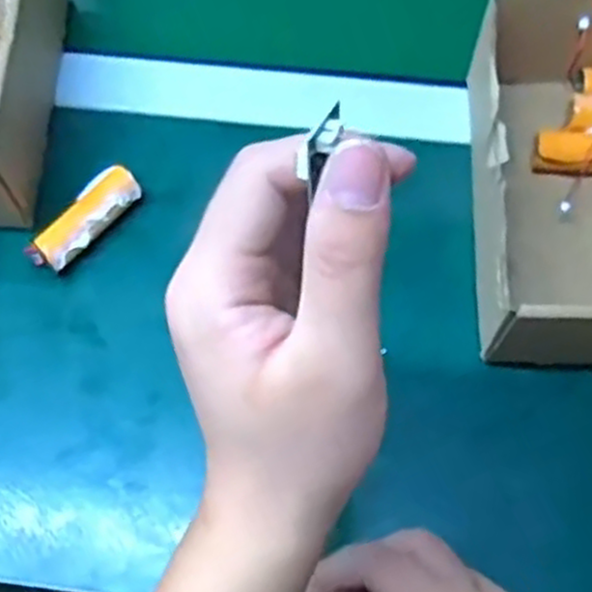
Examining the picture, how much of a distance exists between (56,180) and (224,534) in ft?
1.019

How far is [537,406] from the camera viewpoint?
0.420 metres

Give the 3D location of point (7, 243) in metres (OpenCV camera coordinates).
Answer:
(-0.175, -0.028, 0.468)

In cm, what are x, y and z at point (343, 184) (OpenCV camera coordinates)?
(1.2, -2.8, 21.2)

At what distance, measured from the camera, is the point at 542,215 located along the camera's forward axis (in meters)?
0.473

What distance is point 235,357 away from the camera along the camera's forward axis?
22.9 cm

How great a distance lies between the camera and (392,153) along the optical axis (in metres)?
0.243

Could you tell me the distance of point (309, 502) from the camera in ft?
0.778

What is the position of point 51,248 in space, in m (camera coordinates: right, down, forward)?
(-0.141, -0.024, 0.446)

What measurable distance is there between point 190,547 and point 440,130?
1.098ft

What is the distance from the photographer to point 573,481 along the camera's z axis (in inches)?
16.25

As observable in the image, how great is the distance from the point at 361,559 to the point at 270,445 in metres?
0.142

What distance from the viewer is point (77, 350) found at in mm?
440

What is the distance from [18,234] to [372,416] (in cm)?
31.8

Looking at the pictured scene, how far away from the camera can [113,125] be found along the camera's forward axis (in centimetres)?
50.6

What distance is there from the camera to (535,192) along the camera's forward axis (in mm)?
477

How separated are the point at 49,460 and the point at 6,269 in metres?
0.122
